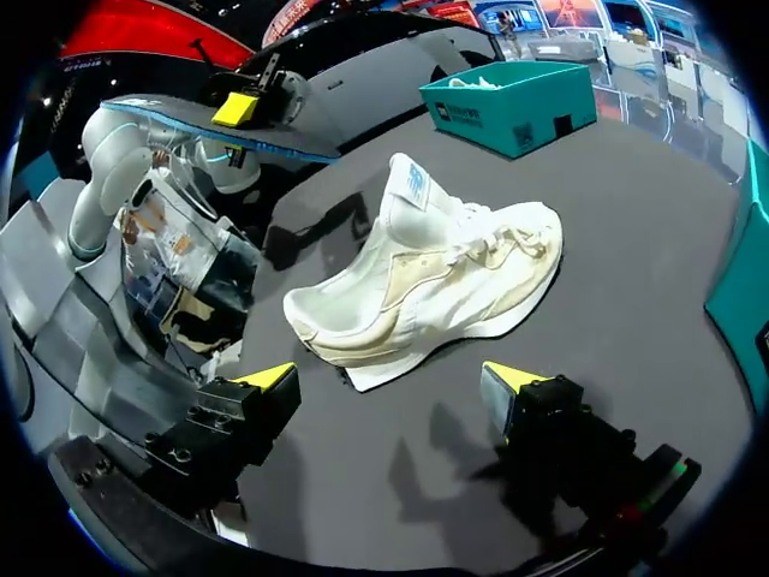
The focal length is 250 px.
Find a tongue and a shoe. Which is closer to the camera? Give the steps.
Tongue: pixel (417, 209), depth: about 16.8 cm
Shoe: pixel (447, 269), depth: about 19.1 cm
Depths: 16.8 < 19.1
Answer: tongue
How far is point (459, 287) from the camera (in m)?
0.200
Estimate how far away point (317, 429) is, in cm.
24.6
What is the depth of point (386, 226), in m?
0.167
